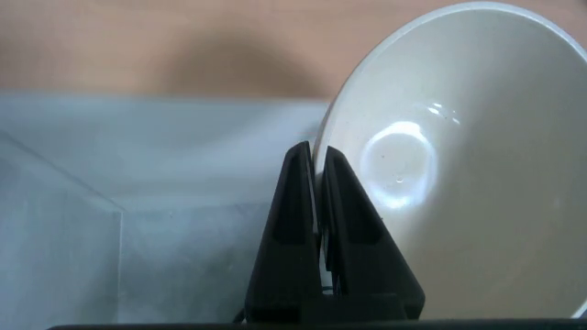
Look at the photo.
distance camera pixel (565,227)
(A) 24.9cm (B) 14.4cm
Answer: B
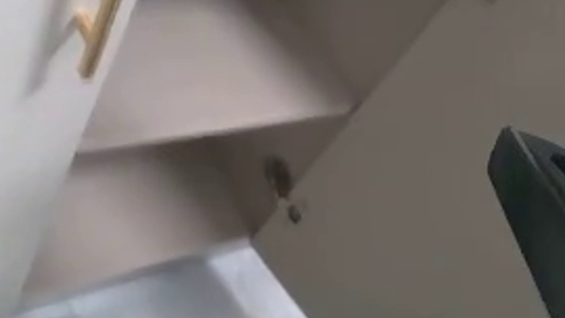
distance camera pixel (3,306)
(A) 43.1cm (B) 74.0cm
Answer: B
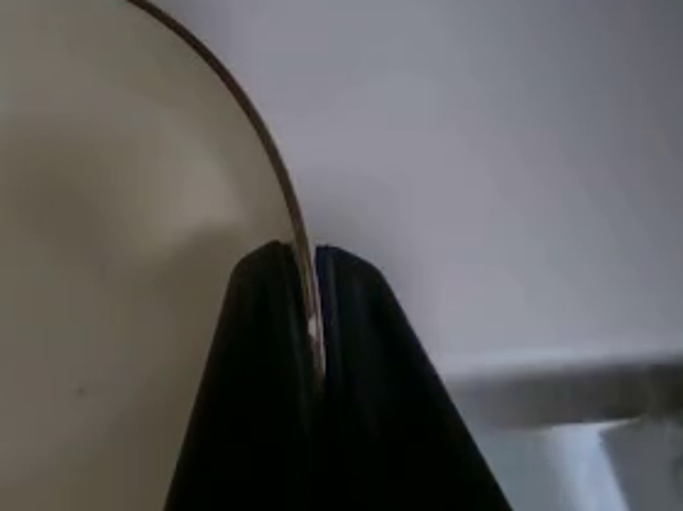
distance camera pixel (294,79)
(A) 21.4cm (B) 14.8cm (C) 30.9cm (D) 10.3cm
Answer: A
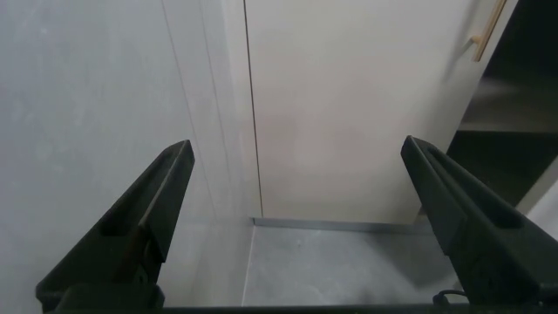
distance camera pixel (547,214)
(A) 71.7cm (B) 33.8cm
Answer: A
